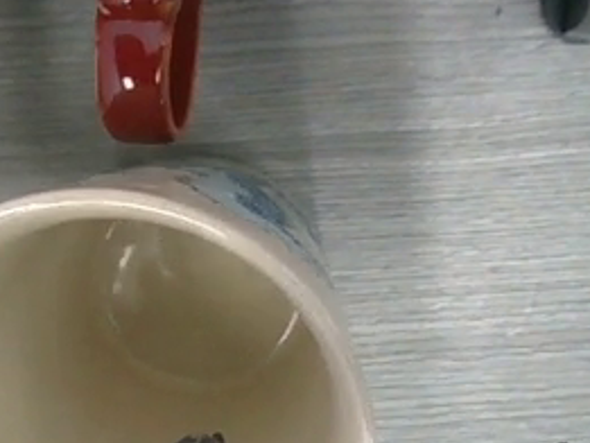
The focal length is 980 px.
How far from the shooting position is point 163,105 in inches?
8.97

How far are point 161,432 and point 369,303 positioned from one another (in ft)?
0.249

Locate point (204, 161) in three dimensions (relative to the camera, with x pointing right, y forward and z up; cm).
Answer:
(-2.6, 30.1, 1.7)

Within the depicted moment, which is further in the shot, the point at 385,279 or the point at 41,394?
the point at 385,279

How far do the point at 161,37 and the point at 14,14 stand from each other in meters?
0.090

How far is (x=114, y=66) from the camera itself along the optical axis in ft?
0.741

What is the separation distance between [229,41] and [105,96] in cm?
7.7

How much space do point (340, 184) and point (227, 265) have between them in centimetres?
4.3

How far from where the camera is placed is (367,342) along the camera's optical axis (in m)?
0.310

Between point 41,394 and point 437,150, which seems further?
point 437,150

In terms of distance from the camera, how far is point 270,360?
12.07 inches

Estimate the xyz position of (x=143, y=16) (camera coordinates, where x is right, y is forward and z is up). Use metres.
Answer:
(-0.032, 0.225, 0.044)

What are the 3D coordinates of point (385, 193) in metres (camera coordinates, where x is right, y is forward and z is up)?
(0.028, 0.302, 0.008)

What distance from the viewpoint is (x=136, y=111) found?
229 millimetres

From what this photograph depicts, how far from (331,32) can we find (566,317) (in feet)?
0.376

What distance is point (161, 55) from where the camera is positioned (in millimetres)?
225

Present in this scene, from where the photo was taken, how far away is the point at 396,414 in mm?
314

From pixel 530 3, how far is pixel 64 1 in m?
0.134

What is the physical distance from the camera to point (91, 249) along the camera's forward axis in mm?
297

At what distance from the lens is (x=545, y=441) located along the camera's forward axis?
1.029 feet
